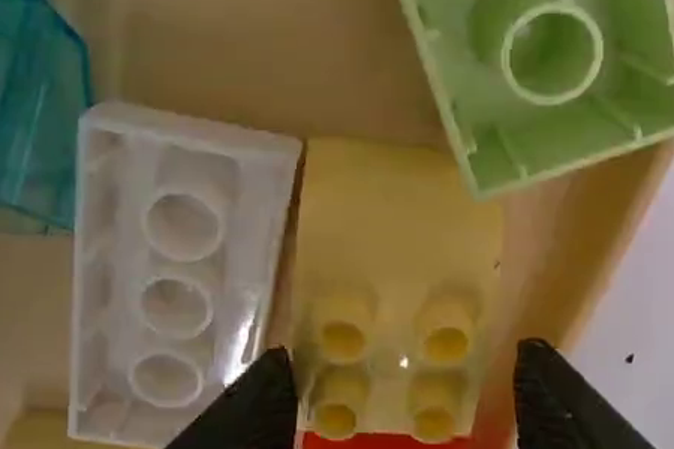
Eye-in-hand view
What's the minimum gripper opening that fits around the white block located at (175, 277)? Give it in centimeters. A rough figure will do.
approx. 3 centimeters

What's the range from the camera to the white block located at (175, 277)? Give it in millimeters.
approx. 98 millimeters

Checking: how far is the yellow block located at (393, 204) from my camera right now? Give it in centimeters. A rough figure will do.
approx. 9 centimeters

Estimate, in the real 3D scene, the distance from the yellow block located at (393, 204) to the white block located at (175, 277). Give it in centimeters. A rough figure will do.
approx. 4 centimeters

